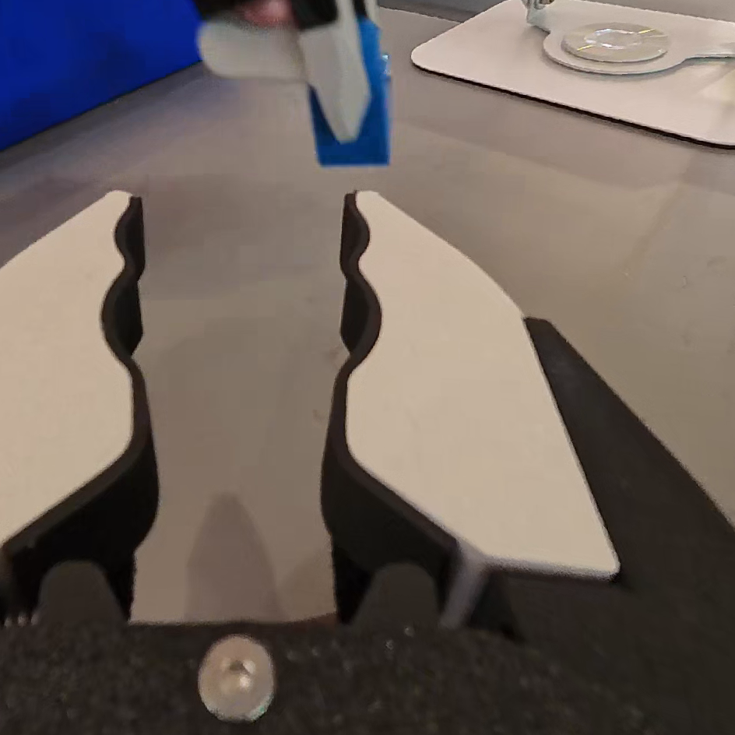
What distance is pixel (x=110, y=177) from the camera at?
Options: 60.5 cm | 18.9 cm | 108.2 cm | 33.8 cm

33.8 cm

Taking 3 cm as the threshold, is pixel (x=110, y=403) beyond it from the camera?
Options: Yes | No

Yes

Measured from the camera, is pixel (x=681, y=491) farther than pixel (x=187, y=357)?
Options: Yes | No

No

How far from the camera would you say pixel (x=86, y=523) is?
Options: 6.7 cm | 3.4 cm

6.7 cm

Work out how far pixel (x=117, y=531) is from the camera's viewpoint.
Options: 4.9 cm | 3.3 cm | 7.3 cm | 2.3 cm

7.3 cm

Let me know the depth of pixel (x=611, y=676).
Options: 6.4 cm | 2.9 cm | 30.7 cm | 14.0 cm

6.4 cm

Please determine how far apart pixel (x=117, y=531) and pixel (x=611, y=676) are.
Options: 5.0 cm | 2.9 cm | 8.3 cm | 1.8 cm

5.0 cm

